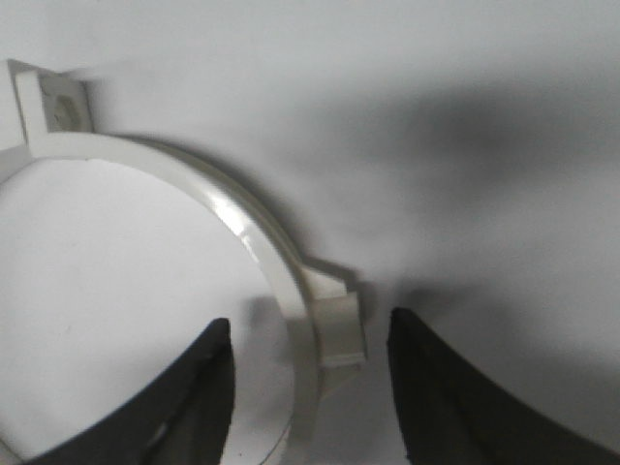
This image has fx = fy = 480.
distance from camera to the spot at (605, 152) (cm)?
12.3 centimeters
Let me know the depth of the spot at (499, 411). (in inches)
2.9 inches
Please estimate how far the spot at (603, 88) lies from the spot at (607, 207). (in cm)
3.0 centimeters
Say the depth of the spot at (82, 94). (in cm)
13.5 centimeters
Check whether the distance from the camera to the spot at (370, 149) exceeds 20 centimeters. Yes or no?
No
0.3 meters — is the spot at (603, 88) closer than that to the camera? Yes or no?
Yes
